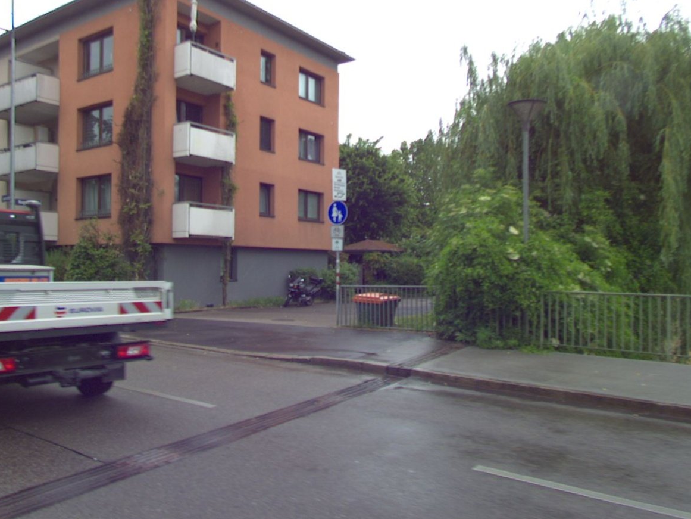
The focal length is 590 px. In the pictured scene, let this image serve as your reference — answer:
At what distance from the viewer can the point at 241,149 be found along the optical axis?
23593 millimetres

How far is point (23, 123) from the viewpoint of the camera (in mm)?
26143

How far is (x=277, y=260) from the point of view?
26127 millimetres

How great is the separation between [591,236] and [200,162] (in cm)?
1396

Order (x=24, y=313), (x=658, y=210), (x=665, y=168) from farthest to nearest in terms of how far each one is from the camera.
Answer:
(x=658, y=210)
(x=665, y=168)
(x=24, y=313)

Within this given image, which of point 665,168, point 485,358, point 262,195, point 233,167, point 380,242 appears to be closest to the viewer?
point 485,358

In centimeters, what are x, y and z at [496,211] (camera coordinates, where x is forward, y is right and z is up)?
(1165, 283, 90)

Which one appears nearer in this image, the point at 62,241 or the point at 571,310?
the point at 62,241

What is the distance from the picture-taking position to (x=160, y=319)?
5.33 meters

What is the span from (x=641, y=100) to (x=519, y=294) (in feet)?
19.7

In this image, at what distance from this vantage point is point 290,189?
26.3 m

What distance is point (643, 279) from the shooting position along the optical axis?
1369 cm

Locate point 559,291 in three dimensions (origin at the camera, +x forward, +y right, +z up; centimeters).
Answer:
(1046, 356, -52)

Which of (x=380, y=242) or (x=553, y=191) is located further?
(x=380, y=242)

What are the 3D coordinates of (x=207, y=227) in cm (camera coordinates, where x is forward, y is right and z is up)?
(2084, -497, 109)

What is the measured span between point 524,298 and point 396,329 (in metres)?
3.72

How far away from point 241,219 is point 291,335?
1089 cm

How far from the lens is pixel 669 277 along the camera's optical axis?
44.3ft

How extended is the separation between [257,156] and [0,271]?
739 inches

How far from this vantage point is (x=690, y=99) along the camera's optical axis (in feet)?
43.9

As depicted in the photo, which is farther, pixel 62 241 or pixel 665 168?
pixel 665 168

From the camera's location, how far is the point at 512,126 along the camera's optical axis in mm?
13974

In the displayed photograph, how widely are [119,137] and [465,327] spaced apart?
15.1 metres
